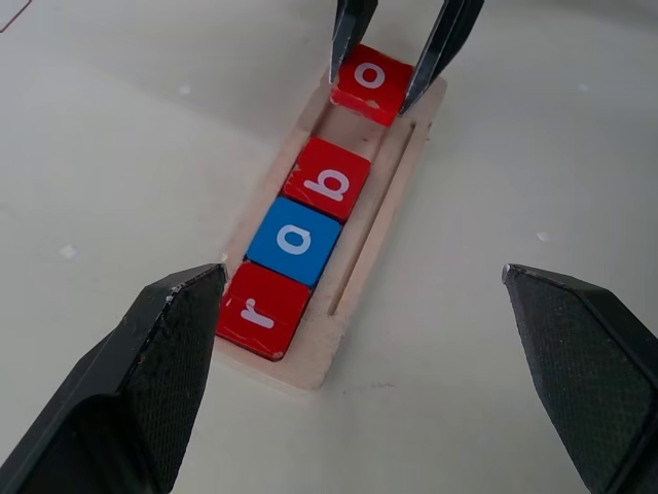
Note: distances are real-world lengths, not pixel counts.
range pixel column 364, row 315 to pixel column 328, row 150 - 7.6 cm
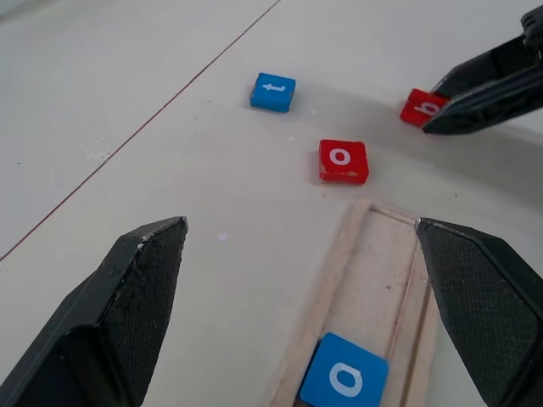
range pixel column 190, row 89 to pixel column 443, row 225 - 21.4 cm
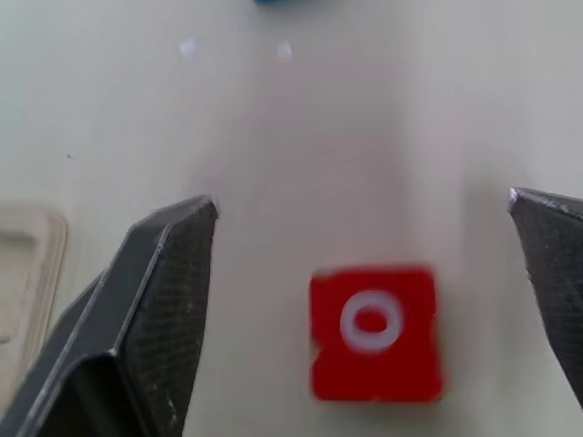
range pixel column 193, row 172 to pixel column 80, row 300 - 8.5 cm
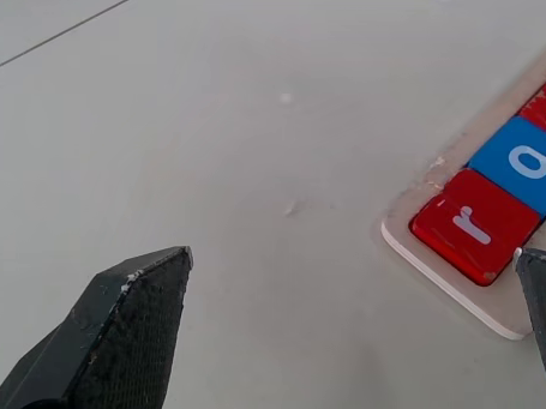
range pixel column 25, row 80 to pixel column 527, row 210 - 19.9 cm
